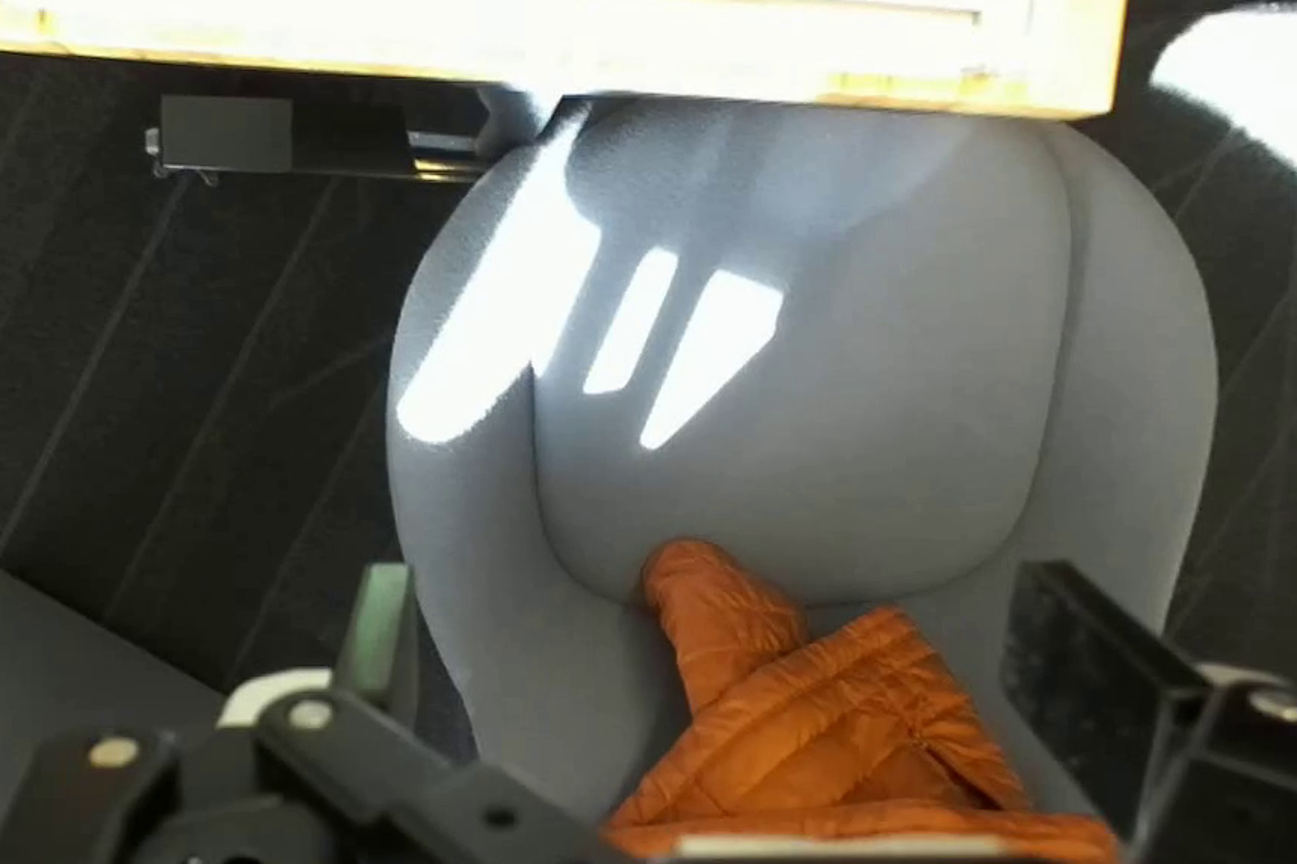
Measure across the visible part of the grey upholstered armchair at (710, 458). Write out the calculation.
True span ≈ 72.6 cm
Edge pixels: (387, 458), (1208, 458)
Span in the image = 1208 - 387 = 821 px
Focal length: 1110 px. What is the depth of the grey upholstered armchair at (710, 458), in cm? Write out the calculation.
Distance = focal length · true span / span in the image = 1110 · 72.6 / 821 = 98.2 cm
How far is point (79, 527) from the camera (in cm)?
132.9
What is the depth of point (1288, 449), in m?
1.425
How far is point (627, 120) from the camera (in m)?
0.896
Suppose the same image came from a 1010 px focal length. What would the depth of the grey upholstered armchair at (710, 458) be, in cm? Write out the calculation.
Distance = focal length · true span / span in the image = 1010 · 72.6 / 821 = 89.3 cm
